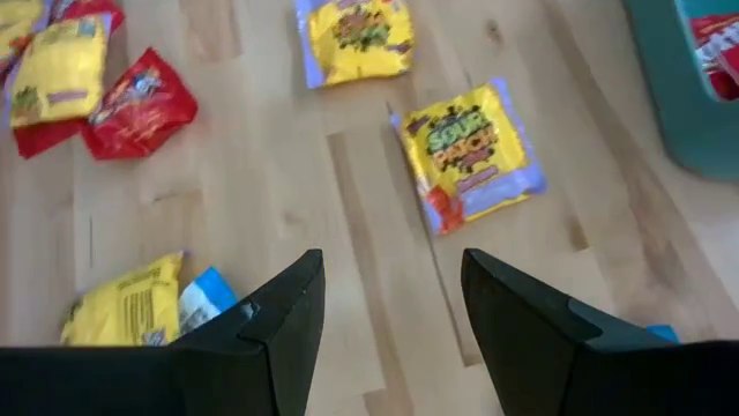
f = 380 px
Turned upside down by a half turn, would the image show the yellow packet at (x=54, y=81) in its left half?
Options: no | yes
no
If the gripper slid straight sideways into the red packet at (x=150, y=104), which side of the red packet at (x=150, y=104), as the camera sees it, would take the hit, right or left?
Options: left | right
right
